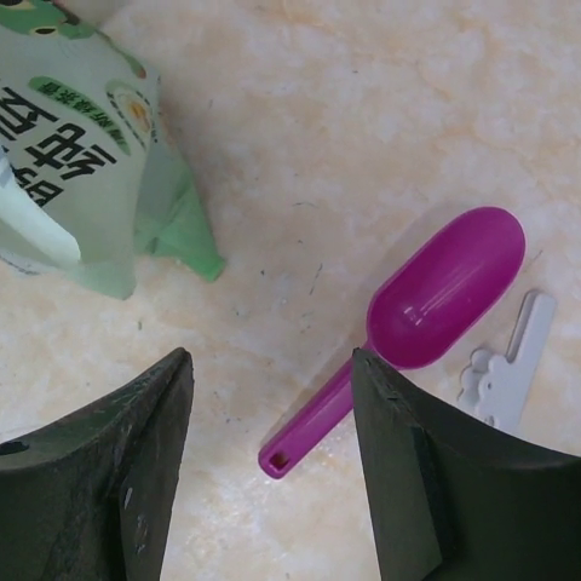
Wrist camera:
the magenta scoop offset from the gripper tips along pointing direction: 124mm
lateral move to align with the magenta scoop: 115mm right
